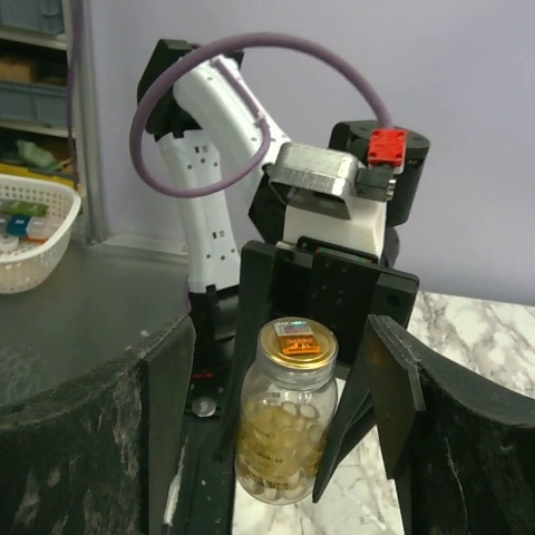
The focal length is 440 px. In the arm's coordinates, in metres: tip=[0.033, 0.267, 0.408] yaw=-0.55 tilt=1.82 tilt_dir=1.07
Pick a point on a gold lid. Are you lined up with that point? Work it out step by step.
Gold lid: at (295, 342)
Spot straight below the gripper: below the picture
Error right in the picture ≈ 0.016 m
Error up in the picture ≈ 0.041 m
Picture right, in the arm's axes = (cos(yaw), sin(yaw)) = (cos(-0.55), sin(-0.55)) = (0.853, -0.523)
Picture up, in the arm's axes = (-sin(yaw), cos(yaw)) = (0.523, 0.853)
Move = error right · picture right + error up · picture up = 0.016 · (0.853, -0.523) + 0.041 · (0.523, 0.853) = (0.035, 0.027) m
Goal = tip + move = (0.033, 0.267) + (0.035, 0.027) = (0.068, 0.294) m
Distance to move = √(0.035² + 0.027²) = 0.044 m
Lined up (within 0.02 m)? 0.044 ≥ 0.02, so no
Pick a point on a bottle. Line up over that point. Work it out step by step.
Bottle: at (289, 392)
Spot straight below the gripper: below the picture
Error right in the picture ≈ 0.016 m
Error up in the picture ≈ 0.022 m
Picture right, in the arm's axes = (cos(yaw), sin(yaw)) = (cos(-0.55), sin(-0.55)) = (0.853, -0.523)
Picture up, in the arm's axes = (-sin(yaw), cos(yaw)) = (0.523, 0.853)
Move = error right · picture right + error up · picture up = 0.016 · (0.853, -0.523) + 0.022 · (0.523, 0.853) = (0.025, 0.010) m
Goal = tip + move = (0.033, 0.267) + (0.025, 0.010) = (0.058, 0.277) m
Distance to move = √(0.025² + 0.010²) = 0.027 m
Lined up before the move (within 0.02 m)? 0.027 ≥ 0.02, so no
